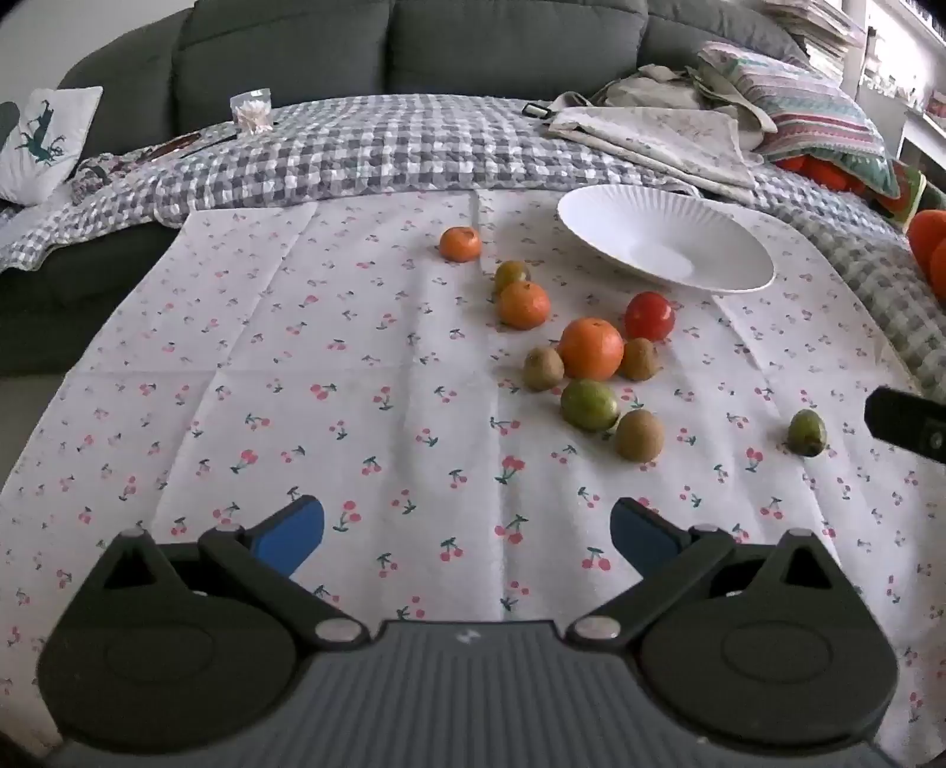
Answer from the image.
the green fruit seen at <589, 403> width, estimated (centimetres): 3
farther from camera (the white plate seen at <671, 238> vs the grey checked blanket seen at <359, 145>): grey checked blanket
the green fruit seen at <589, 403> depth (centimetres): 24
